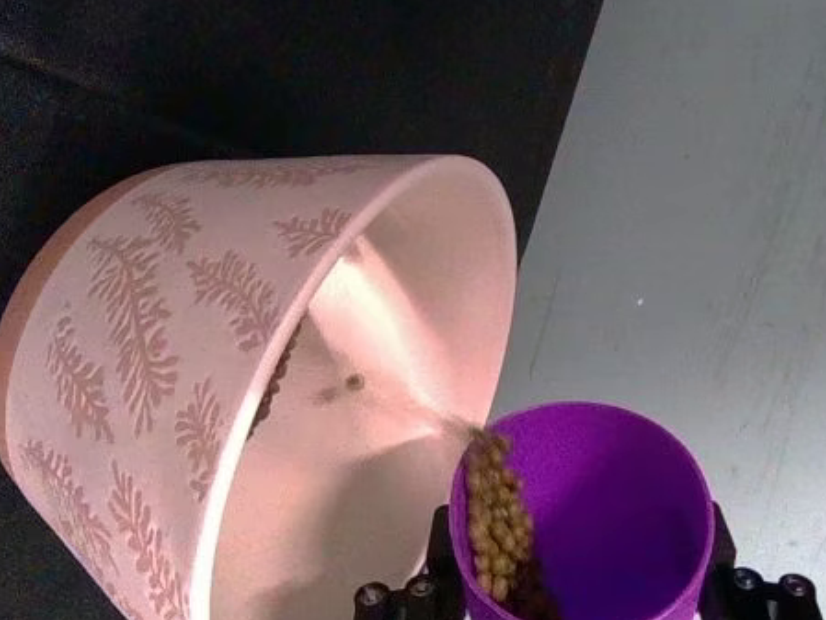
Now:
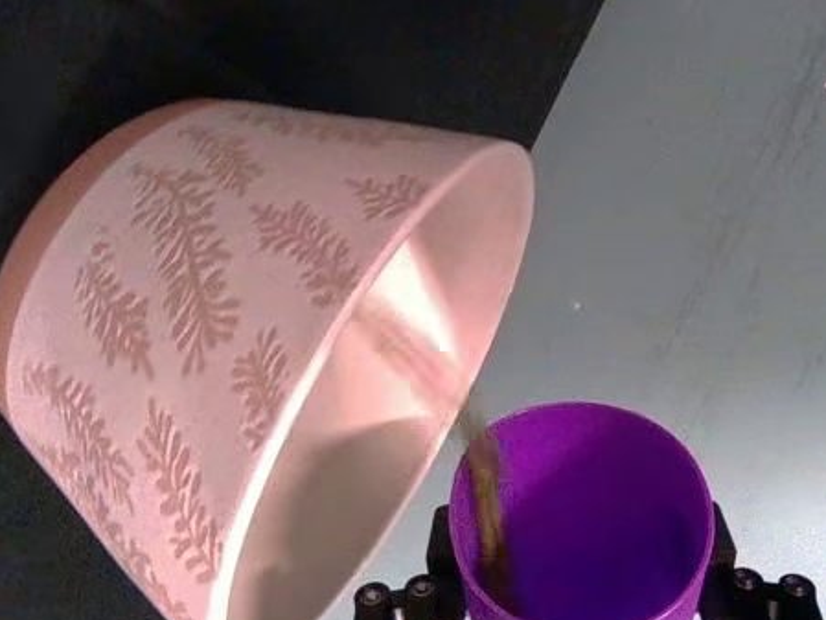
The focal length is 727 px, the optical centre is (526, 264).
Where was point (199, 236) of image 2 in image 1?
[143, 299]
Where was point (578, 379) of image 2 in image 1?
[651, 376]
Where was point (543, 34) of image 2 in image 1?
[539, 38]
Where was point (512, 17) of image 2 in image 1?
[499, 27]
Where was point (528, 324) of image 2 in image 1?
[593, 327]
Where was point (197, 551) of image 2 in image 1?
[170, 604]
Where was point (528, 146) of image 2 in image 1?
[549, 151]
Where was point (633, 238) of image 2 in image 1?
[686, 224]
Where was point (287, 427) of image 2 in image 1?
[230, 474]
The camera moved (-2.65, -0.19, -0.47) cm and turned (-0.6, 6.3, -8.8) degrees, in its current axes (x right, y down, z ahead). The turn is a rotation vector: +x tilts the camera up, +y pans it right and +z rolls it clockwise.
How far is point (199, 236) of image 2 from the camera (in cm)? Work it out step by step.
Same point in image 1: (143, 299)
Lens distortion: small
With the camera's turn undone = (143, 299) rotated by (0.6, -6.3, 8.8) degrees = (34, 224)
Shift in x = 34 − 199 = -165 px
Pixels from centre = 34 − 526 = -492 px
Depth = (focal length × move right − pixels from centre × move ahead) ÷ shift = (727 × (-2.65) − (-492) × (-0.47)) ÷ (-165) = (-1926.55 − 231.24) ÷ (-165) = -2157.79 ÷ (-165) = 13.1 cm
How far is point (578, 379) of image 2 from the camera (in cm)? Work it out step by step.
Same point in image 1: (651, 376)
Lens distortion: small
With the camera's turn undone = (651, 376) rotated by (0.6, -6.3, 8.8) degrees = (552, 378)
Shift in x = 552 − 578 = -26 px
Pixels from centre = 552 − 526 = 26 px
Depth = (focal length × move right − pixels from centre × move ahead) ÷ shift = (727 × (-2.65) − 26 × (-0.47)) ÷ (-26) = (-1926.55 − (-12.22)) ÷ (-26) = -1914.33 ÷ (-26) = 73.6 cm
